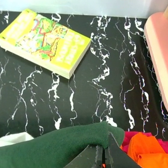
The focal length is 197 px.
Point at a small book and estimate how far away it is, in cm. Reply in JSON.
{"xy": [43, 41], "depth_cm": 50.0}
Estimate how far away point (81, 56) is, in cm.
51.5
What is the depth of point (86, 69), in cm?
52.3
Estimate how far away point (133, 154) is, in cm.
35.4
